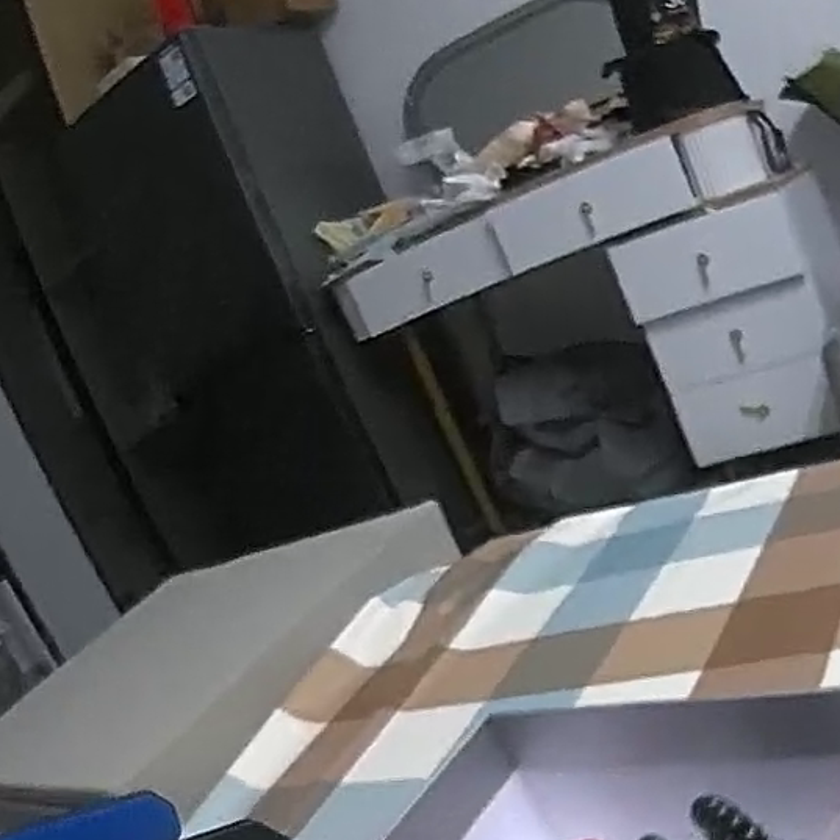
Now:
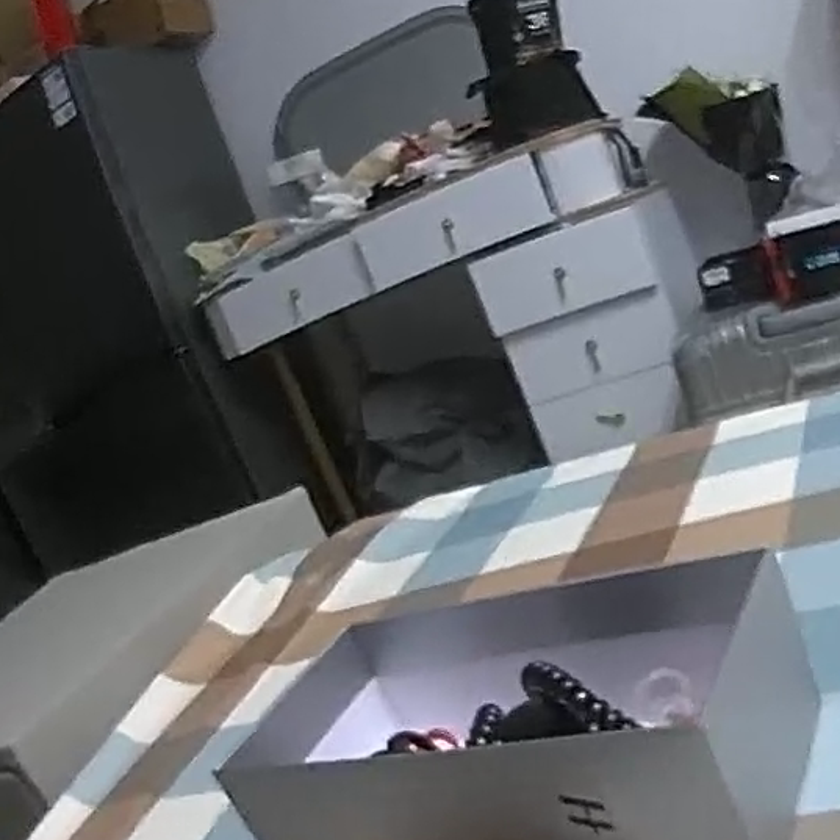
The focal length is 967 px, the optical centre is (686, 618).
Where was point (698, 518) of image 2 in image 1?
out of view
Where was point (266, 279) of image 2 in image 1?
[397, 260]
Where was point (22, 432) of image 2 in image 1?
[147, 410]
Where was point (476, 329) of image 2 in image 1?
[615, 314]
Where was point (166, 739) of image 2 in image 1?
[283, 786]
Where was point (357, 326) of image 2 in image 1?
[491, 309]
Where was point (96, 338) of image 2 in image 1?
[221, 318]
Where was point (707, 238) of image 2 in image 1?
out of view
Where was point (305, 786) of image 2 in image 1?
out of view
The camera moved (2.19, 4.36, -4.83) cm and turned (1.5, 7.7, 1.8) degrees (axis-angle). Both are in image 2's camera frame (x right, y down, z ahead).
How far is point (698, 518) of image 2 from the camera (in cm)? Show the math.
Match in image 1: out of view, so can't triangulate
Depth ≈ 53.4 cm
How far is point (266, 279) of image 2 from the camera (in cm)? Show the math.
Match in image 1: (397, 260)
Lens distortion: too large to triangulate
Depth ≈ 178.3 cm
